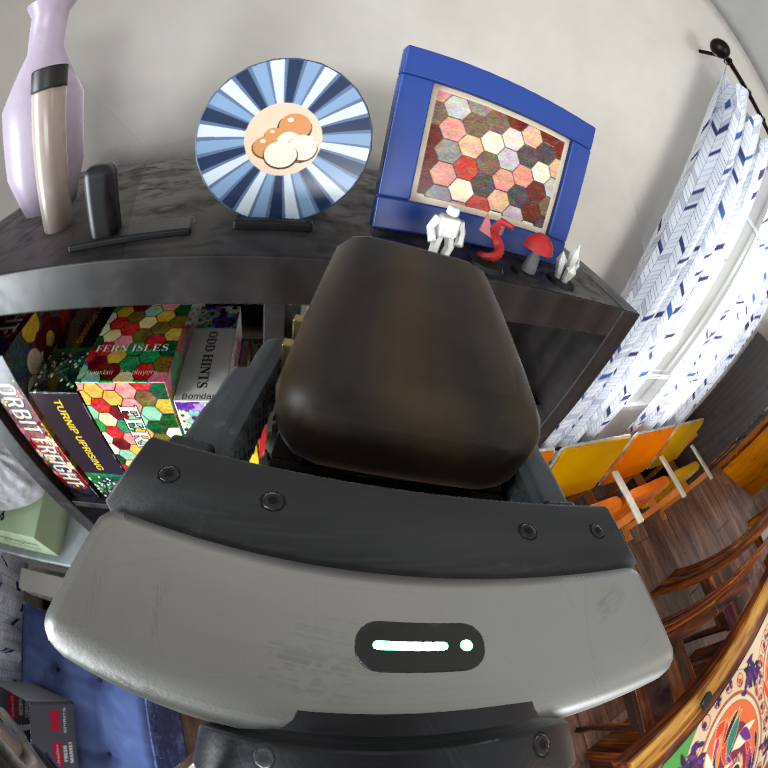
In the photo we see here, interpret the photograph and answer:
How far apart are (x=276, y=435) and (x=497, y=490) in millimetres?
74

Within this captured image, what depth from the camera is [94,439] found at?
0.29 meters

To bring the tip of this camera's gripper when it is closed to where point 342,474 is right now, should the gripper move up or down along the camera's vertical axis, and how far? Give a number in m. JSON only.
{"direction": "down", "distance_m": 0.028}

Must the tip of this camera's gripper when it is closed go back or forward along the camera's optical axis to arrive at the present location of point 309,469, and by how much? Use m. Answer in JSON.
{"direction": "back", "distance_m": 0.056}

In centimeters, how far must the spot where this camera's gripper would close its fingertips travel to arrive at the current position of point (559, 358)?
34.3

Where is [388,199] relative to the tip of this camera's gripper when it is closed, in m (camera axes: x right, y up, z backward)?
(0.005, 0.148, -0.101)

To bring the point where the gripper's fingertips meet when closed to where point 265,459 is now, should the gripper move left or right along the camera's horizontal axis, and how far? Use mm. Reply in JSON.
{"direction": "left", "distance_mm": 34}

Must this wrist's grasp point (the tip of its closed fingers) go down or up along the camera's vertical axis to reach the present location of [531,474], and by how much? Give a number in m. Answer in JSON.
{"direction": "down", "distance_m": 0.030}

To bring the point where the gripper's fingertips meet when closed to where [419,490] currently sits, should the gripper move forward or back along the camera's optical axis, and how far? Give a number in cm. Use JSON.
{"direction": "back", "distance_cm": 5.3}

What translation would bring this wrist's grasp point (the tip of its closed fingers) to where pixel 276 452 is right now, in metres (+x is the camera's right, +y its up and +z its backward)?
(-0.031, -0.022, 0.055)

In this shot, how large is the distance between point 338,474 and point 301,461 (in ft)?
0.17

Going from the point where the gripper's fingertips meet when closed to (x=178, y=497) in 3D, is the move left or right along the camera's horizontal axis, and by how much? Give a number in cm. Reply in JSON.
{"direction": "left", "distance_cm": 3.5}

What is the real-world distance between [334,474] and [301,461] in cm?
5.1

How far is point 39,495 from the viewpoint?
528 mm

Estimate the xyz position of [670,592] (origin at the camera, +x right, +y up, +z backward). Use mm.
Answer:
(1768, -1287, -1329)

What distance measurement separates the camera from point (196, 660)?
29mm

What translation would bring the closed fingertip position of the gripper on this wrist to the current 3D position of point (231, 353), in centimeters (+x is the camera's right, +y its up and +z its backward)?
(-16.1, 3.1, -18.9)

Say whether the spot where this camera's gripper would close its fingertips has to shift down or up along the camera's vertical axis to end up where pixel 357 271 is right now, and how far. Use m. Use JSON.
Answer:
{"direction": "up", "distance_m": 0.036}

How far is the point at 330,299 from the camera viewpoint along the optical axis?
0.325 feet

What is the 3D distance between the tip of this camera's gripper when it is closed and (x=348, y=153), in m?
0.18
